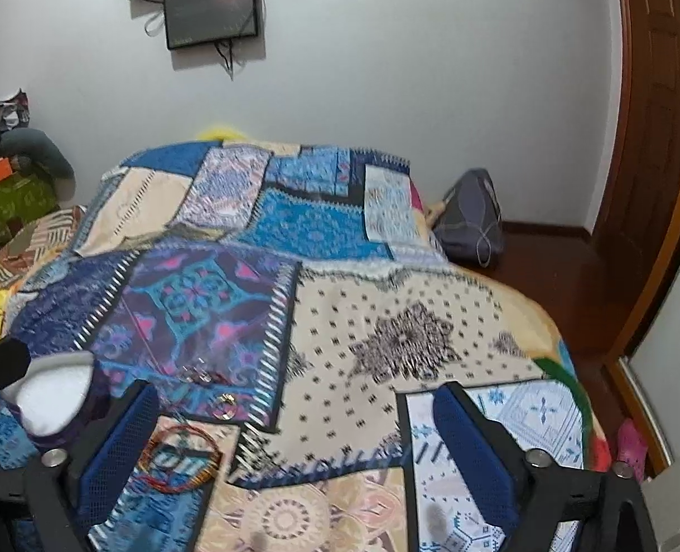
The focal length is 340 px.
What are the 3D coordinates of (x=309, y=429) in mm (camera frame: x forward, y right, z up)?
(238, -20, -114)

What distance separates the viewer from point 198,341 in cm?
30.4

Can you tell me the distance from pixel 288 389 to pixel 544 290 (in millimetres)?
1499

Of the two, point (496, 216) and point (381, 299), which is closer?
point (381, 299)

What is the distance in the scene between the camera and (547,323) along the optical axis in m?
0.369

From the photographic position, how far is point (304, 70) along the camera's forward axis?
4.199 ft

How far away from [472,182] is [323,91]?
0.775 metres

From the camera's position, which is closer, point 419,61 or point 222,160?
point 222,160

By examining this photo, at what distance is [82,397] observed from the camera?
0.653ft

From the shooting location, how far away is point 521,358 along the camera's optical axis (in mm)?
267

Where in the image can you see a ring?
(225, 405)

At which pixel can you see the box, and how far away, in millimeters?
(53, 397), 192 millimeters

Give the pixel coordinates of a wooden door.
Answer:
[649, 118]

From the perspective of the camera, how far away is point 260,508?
7.16 inches

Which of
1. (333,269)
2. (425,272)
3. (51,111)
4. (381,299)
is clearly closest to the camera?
(381,299)

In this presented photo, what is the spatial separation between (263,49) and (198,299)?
4.361 ft

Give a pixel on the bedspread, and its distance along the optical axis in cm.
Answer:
(392, 336), 30.0 cm

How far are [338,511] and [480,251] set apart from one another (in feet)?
4.462

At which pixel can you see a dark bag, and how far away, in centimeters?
(471, 224), 139.3 centimeters

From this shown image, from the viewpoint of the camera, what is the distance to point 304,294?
0.354 metres

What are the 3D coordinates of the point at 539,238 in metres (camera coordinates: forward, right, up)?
(1.772, 1.179, 0.226)

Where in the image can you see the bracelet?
(181,457)

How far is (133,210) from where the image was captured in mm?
631
